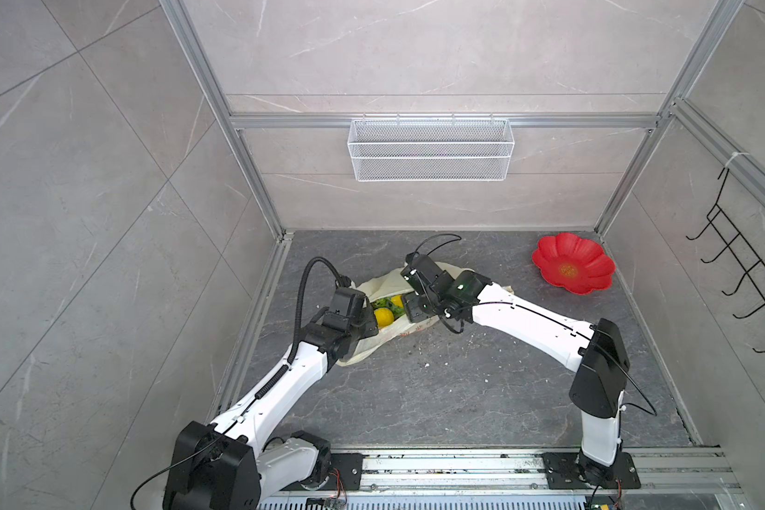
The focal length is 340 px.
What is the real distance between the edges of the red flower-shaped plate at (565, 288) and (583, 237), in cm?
20.2
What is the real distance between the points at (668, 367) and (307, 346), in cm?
98.0
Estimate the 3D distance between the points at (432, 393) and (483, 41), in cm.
86.7
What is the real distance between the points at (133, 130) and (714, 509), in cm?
141.2
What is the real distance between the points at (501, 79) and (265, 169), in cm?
76.1
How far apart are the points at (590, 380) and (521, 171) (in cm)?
76.7
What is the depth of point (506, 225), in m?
1.26
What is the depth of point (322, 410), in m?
0.84
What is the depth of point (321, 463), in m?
0.65
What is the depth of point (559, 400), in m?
0.85
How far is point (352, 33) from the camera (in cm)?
78.2
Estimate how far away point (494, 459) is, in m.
0.78
